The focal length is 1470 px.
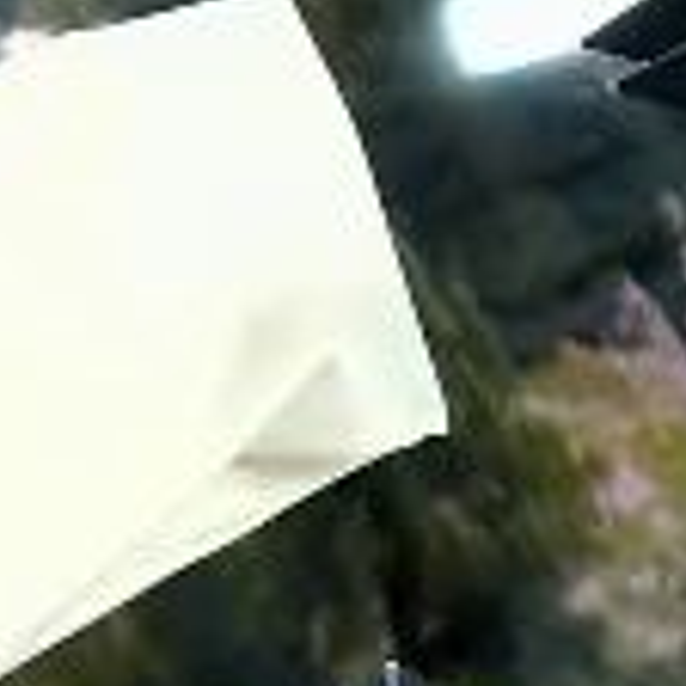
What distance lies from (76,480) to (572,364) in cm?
24.4

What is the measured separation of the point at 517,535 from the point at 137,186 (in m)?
0.214

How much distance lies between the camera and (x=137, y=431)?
0.501 metres

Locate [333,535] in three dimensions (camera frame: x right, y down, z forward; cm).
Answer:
(-0.3, 7.2, 54.9)

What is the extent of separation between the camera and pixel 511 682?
59.3cm

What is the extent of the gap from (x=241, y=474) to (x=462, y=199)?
0.525 ft

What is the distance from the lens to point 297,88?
564 mm

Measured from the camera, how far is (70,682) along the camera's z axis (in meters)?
0.478

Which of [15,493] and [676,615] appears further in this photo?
[676,615]

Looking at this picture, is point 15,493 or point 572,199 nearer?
point 15,493

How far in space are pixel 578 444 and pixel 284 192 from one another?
17.6 cm

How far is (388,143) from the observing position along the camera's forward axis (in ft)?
1.947

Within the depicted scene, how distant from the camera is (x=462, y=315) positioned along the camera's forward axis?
60.3cm

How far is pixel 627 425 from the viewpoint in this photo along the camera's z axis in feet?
2.140

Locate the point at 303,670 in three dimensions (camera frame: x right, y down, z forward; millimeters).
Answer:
(-15, 120, 532)

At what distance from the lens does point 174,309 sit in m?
0.517

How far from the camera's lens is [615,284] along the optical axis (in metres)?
0.657

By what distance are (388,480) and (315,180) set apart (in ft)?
0.385

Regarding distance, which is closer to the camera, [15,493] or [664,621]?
[15,493]

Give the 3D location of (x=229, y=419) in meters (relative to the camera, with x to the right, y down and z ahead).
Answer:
(-0.040, 0.027, 0.527)

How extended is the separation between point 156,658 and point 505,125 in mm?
274
